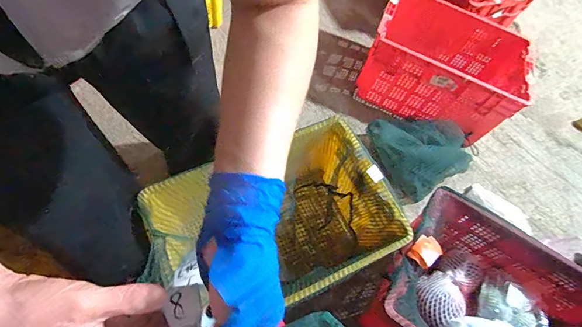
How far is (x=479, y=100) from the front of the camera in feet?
4.044

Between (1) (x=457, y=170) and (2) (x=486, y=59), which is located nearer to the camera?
(1) (x=457, y=170)

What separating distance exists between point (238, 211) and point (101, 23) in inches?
6.39

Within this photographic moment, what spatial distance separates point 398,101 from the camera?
1.409 m

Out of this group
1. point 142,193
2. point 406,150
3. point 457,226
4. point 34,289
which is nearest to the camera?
point 34,289

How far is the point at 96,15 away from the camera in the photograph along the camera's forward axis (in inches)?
8.55

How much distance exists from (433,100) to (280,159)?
120.9cm

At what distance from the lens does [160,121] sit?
0.809 meters

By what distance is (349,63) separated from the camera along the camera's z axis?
5.323ft

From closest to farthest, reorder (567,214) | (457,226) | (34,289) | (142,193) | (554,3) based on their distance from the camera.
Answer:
(34,289), (142,193), (457,226), (567,214), (554,3)

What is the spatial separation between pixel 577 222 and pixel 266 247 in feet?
5.570

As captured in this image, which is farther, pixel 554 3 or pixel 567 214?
pixel 554 3

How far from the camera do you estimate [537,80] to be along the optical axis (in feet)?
6.266

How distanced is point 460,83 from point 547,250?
61.1 centimetres

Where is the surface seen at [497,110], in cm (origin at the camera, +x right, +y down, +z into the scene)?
(75.2, -19.3, 124.4)

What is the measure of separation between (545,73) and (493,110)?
100.7cm

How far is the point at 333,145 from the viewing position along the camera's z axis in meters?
1.023

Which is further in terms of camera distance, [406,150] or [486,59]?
[486,59]

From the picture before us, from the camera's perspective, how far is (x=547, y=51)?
2008mm

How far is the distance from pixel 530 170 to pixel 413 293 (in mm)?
912

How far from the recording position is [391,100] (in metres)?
1.418

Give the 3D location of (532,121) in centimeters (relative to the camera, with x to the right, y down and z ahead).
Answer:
(118.5, -20.8, 167.5)

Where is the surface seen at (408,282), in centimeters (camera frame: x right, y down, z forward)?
(28.6, 28.8, 82.8)
